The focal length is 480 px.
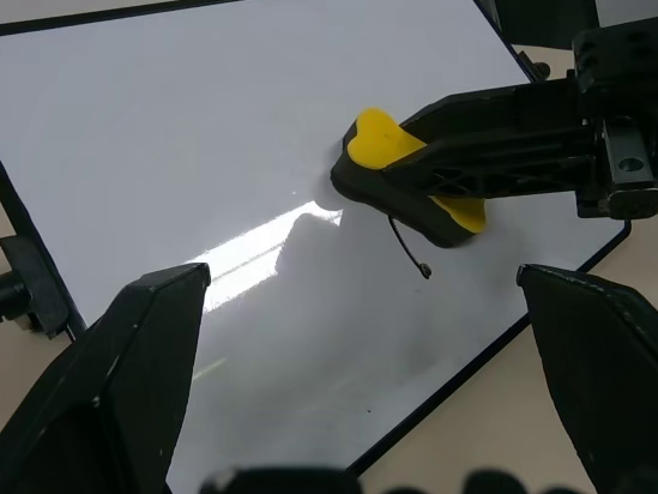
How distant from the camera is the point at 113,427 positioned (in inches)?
2.38

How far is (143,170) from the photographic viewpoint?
0.555 ft

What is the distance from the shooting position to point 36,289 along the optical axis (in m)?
0.130

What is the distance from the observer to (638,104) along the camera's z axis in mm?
148

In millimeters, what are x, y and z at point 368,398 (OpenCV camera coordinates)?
(15, 58, 180)

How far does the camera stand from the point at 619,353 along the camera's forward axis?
0.072m

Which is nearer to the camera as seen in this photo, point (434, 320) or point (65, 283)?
point (65, 283)

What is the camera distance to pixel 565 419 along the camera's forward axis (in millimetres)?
88

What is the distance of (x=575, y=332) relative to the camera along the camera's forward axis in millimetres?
84

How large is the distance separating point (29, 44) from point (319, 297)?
0.140 meters

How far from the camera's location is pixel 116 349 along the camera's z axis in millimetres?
65

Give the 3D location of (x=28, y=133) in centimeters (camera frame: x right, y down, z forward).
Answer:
(-10.1, -3.8, 15.6)

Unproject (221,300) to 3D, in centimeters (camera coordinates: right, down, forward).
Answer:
(-3.8, 1.9, 16.6)

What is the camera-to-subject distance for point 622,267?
278 mm

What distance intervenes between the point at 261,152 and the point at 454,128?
0.080 m

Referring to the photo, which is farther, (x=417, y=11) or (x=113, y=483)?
(x=417, y=11)

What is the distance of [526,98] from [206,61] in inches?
5.14

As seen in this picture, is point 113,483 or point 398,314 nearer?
point 113,483

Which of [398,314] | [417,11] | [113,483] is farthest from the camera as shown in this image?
[417,11]

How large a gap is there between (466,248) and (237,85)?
0.127 metres

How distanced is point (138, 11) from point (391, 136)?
11.7 centimetres

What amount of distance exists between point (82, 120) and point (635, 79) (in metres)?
0.186

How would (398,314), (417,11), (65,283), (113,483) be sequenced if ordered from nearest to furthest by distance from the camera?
(113,483) → (65,283) → (398,314) → (417,11)
